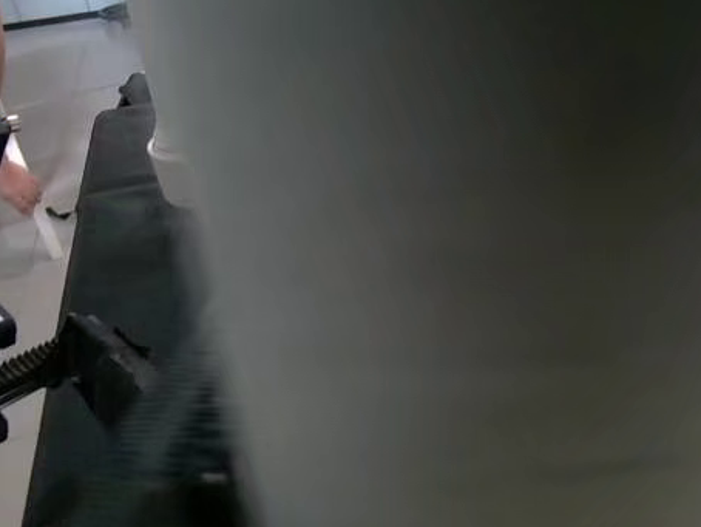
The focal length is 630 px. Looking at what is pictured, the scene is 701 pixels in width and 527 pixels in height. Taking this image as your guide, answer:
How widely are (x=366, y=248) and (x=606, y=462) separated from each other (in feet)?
0.09

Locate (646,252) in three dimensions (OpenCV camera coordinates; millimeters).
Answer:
(22, -1, 45)

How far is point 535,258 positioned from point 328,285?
16mm

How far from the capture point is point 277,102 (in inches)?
1.67

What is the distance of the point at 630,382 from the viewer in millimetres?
51

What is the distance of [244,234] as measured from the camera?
0.168ft

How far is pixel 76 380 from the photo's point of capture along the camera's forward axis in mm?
185

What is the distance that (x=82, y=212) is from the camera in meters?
0.43

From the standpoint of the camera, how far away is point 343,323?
49 mm

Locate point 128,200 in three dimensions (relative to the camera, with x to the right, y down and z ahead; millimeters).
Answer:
(-153, -44, 435)

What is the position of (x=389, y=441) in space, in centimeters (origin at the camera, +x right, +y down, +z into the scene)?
(0.3, 1.5, 5.4)

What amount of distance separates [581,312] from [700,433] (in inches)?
0.95

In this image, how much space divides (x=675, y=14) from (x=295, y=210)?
0.03m

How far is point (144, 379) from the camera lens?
160 mm

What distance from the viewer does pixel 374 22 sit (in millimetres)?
36

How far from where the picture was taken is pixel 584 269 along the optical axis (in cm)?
4.4

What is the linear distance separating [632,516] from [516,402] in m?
0.02
